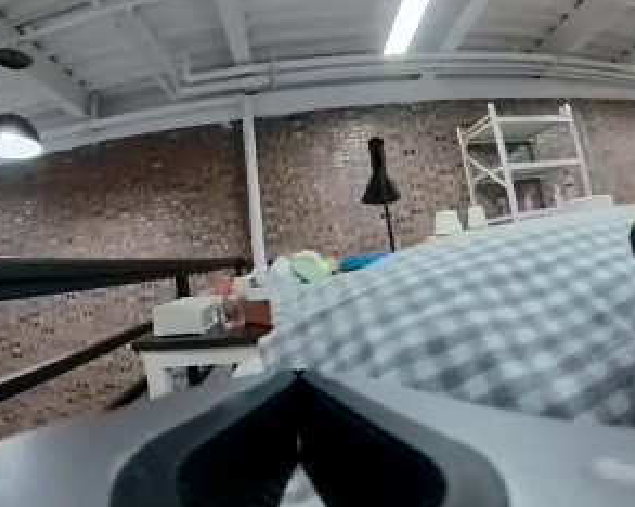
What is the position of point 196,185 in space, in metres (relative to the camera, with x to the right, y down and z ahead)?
(-1.186, -0.658, 3.017)

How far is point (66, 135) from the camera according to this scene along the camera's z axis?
114.09 inches

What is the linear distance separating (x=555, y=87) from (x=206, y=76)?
3938 millimetres

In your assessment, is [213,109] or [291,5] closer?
[291,5]

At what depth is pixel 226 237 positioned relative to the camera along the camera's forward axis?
9.909ft

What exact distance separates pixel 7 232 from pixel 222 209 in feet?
8.87

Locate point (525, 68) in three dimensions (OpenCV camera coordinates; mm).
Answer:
(2320, -1943, 2945)

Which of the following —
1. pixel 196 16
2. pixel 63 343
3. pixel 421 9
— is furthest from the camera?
pixel 63 343

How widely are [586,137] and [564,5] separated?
5.132 ft

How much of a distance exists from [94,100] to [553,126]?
16.422ft

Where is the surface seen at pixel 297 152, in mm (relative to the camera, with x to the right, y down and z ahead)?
(-181, -976, 3062)

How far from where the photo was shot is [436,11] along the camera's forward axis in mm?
2399

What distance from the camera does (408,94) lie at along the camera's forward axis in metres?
3.10

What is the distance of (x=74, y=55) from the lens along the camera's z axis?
2.24m

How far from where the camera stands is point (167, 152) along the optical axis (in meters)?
3.01

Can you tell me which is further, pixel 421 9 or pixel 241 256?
pixel 241 256

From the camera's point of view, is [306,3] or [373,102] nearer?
[306,3]

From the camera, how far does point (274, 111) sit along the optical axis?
3.02 m

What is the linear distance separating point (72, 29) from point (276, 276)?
2928 mm

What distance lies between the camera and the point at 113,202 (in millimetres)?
2970

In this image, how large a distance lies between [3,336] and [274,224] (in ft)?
11.47

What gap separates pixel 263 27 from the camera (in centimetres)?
246.9

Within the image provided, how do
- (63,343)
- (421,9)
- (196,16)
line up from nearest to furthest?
(421,9)
(196,16)
(63,343)
